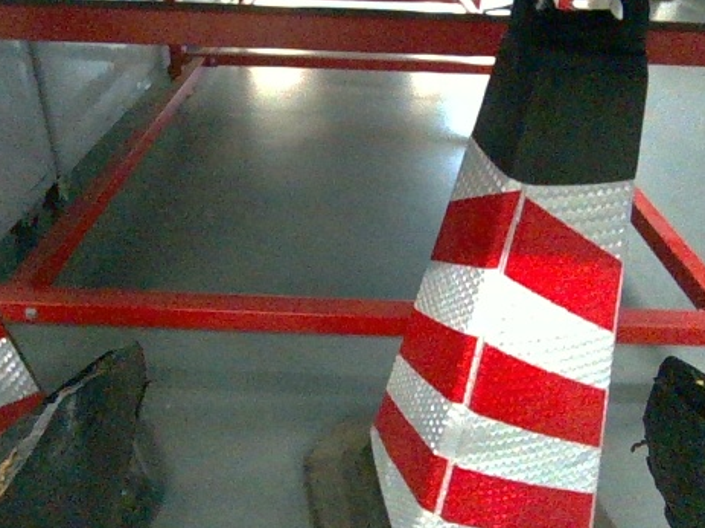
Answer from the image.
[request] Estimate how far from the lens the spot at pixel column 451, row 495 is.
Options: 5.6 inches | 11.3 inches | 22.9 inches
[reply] 22.9 inches
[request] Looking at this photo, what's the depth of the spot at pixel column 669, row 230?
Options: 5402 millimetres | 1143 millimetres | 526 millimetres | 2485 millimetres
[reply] 1143 millimetres
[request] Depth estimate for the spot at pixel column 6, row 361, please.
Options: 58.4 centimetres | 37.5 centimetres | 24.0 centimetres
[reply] 58.4 centimetres
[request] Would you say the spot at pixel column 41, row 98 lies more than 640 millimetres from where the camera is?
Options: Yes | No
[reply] Yes
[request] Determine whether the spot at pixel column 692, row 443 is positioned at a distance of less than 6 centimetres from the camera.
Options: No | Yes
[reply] No
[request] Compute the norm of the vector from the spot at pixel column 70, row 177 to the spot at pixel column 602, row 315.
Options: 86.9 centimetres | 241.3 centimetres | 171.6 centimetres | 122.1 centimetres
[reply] 122.1 centimetres
